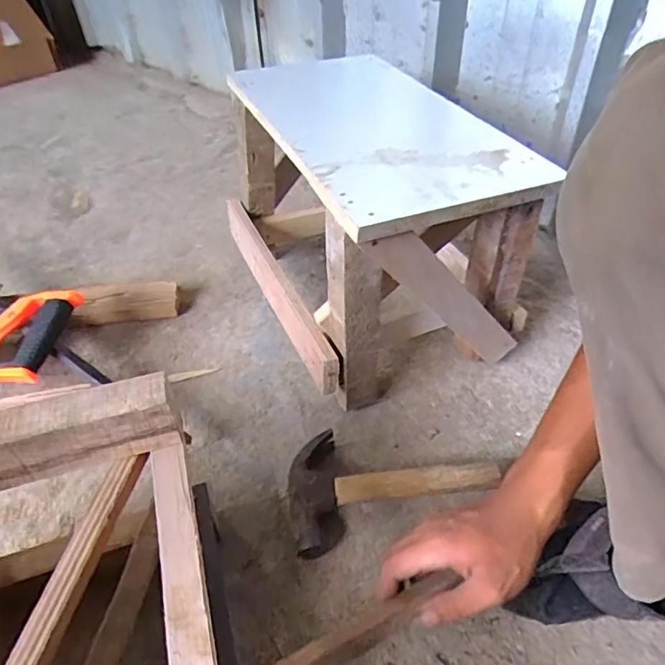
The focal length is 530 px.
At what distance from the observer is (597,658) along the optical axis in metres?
0.450

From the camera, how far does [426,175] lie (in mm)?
514

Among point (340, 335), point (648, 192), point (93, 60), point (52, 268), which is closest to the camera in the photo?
point (648, 192)

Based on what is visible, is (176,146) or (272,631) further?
(176,146)

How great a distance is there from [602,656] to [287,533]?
0.296 meters

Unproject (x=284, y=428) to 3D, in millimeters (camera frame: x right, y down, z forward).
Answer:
(-56, 113, 629)

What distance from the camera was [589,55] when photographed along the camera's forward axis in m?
0.708

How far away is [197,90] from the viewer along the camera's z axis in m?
1.268

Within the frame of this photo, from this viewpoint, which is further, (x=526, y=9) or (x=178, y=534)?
(x=526, y=9)

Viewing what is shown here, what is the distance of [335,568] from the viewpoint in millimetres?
515

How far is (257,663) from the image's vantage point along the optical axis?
1.504 ft

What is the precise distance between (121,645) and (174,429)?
0.591 feet

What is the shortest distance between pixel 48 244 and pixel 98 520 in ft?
2.250

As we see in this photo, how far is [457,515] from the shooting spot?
419mm

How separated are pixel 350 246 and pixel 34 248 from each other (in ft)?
2.218

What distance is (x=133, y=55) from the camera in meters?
1.340

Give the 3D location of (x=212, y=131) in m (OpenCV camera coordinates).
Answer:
(-0.261, -0.435, 1.154)

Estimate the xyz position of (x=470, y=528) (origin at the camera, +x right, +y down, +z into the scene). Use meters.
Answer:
(0.105, 0.149, 0.404)

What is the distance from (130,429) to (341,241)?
9.18 inches

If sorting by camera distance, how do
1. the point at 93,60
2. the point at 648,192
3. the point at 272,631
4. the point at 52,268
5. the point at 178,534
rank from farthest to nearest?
the point at 93,60 → the point at 52,268 → the point at 272,631 → the point at 178,534 → the point at 648,192

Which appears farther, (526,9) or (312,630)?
(526,9)

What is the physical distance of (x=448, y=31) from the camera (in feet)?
2.946

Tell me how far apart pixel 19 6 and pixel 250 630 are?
1.432 meters
